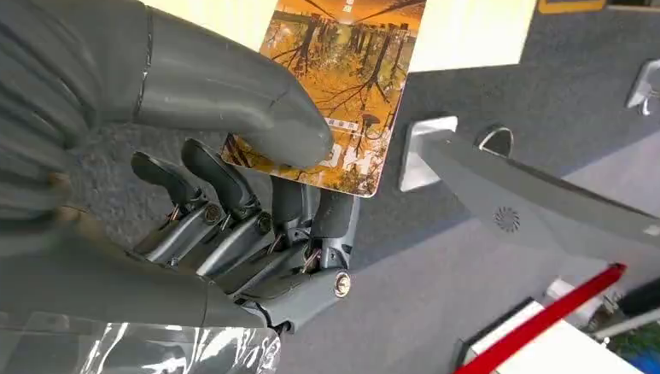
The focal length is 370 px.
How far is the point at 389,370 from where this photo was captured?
2.523 m

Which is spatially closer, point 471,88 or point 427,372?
point 471,88

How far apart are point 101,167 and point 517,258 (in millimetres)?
3048

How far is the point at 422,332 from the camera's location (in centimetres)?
257.0

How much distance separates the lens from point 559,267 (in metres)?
3.794

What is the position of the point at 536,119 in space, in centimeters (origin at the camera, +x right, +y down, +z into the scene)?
(122.6, -39.7, 221.6)

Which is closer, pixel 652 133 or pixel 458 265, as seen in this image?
pixel 458 265

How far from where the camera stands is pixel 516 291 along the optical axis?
3.302 metres

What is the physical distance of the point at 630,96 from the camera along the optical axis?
2912 millimetres

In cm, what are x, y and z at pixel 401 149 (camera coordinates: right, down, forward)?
(31.7, -16.7, 165.3)

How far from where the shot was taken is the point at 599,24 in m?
2.183

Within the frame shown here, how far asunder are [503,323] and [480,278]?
0.796 m

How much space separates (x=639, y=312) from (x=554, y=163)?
1.916 meters

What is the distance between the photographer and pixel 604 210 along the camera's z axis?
113.8 cm

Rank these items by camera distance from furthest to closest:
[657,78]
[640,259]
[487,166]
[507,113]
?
1. [657,78]
2. [507,113]
3. [487,166]
4. [640,259]

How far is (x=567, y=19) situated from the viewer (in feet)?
6.474

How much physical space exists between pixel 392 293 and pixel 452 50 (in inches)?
73.71
